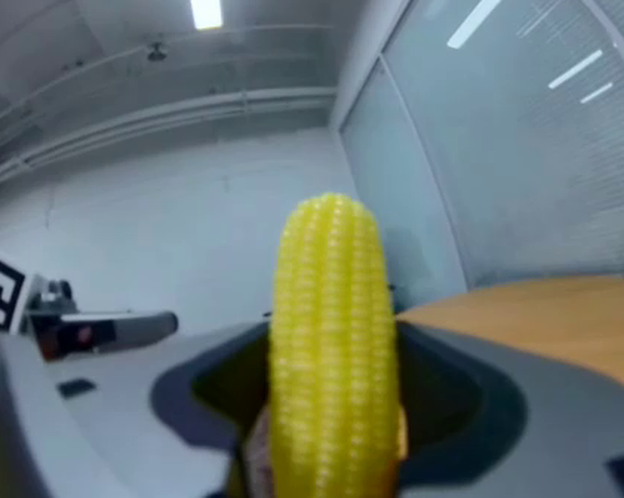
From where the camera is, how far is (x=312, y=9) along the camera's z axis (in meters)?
1.624

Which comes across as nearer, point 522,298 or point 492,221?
point 522,298

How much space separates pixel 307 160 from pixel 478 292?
223.0 centimetres

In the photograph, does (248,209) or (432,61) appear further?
(248,209)

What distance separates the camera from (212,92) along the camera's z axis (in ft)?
7.080

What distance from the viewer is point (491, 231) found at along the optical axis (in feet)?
2.961

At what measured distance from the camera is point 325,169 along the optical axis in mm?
2525

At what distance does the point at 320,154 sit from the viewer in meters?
2.541

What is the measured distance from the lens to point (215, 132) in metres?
2.418

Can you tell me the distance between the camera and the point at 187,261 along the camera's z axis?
7.451 feet

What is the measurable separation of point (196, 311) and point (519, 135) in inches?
112.19

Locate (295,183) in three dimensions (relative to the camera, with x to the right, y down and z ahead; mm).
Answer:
(-194, -752, 2480)

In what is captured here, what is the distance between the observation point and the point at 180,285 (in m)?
2.243

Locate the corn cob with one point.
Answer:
(332, 378)

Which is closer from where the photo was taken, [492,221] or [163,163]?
[492,221]

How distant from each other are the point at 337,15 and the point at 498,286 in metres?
2.687

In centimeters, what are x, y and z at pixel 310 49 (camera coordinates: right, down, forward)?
(-6.2, -233.6, 202.3)

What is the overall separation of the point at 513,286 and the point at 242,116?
10.147 ft
